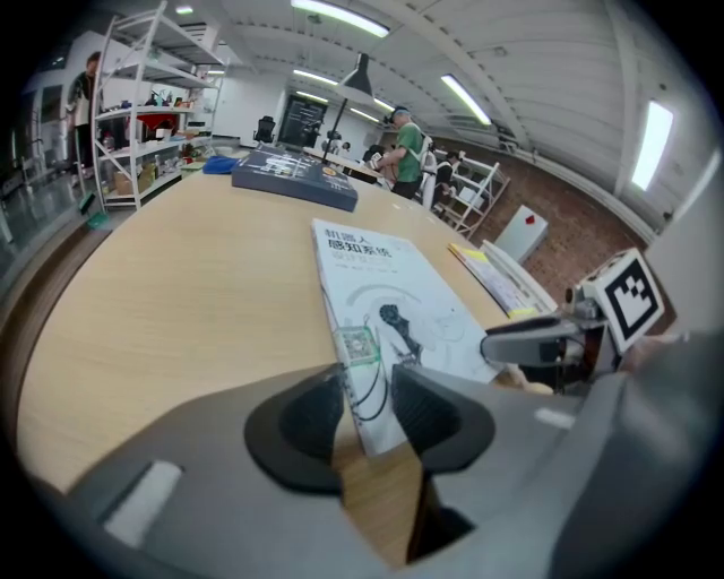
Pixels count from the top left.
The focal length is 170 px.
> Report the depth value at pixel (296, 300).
The camera is 0.147 m from pixel (296, 300).
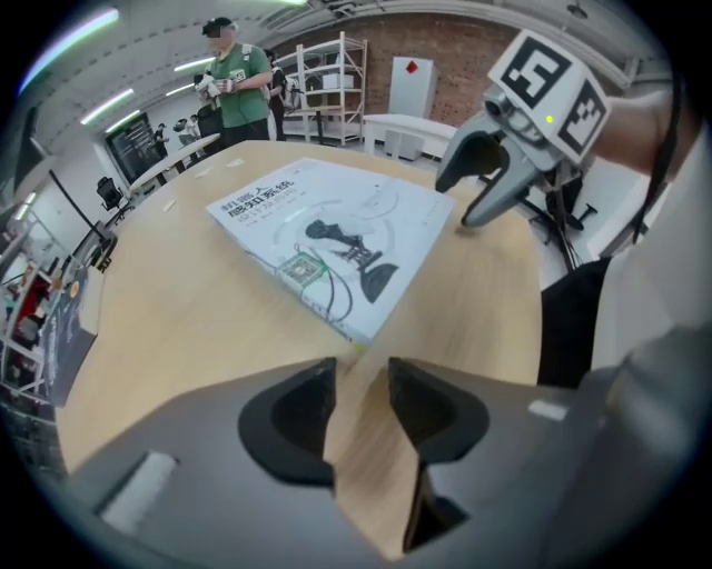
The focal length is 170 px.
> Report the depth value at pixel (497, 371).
The camera is 0.095 m from pixel (497, 371).
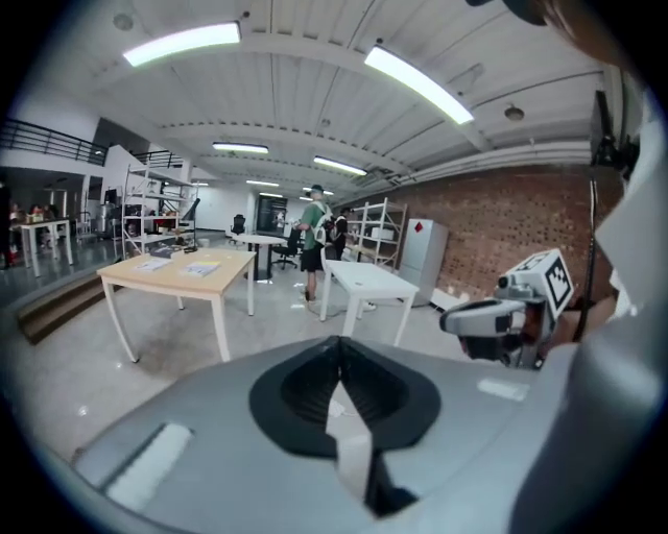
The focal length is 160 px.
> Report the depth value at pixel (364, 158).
The camera is 2.920 m from pixel (364, 158).
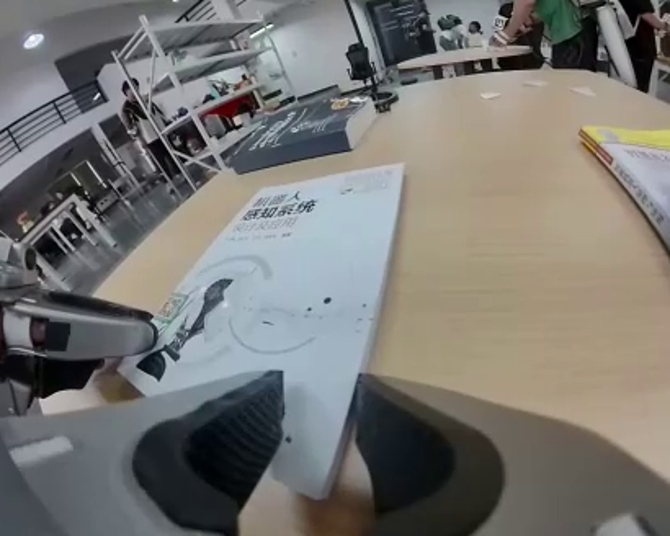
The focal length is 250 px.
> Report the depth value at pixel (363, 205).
The camera is 0.219 m from pixel (363, 205).
